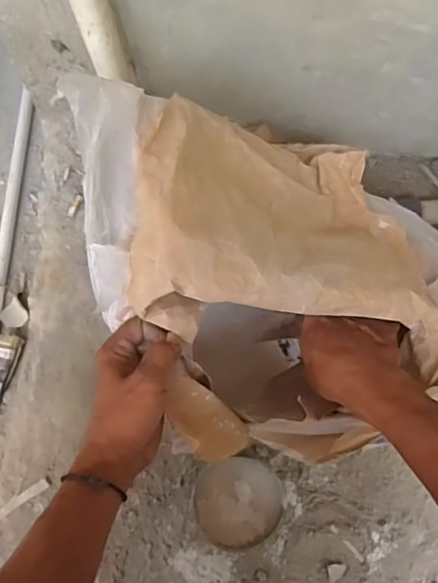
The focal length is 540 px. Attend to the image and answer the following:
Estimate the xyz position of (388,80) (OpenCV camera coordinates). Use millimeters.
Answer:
(189, -233, 609)

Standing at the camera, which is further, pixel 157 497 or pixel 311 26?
pixel 157 497

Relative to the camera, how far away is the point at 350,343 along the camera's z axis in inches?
18.80

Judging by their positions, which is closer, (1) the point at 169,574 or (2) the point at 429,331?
(2) the point at 429,331

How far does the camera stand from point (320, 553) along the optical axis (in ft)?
2.024

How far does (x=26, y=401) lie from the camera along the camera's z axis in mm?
681

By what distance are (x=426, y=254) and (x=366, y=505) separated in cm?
31.1

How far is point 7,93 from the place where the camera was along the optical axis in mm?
845

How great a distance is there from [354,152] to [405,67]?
109 millimetres

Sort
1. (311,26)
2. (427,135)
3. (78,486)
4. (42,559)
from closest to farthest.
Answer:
(42,559) → (78,486) → (311,26) → (427,135)

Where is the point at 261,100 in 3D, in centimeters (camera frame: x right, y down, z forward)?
(5.0, -22.2, 64.4)

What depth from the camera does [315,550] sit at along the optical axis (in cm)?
61.8

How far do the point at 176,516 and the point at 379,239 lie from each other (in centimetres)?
40.0

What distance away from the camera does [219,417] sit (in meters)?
0.515

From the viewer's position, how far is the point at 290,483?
0.643 meters

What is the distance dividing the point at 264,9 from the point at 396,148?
0.288 meters

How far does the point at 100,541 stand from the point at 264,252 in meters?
0.260

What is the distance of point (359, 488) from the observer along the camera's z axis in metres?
0.640

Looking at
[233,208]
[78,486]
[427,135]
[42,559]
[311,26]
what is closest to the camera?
[42,559]

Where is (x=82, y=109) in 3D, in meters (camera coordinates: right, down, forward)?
(-0.103, -0.138, 0.428)

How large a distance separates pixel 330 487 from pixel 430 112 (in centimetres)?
47.0

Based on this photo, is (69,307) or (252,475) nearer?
(252,475)

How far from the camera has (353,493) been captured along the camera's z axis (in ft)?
2.095
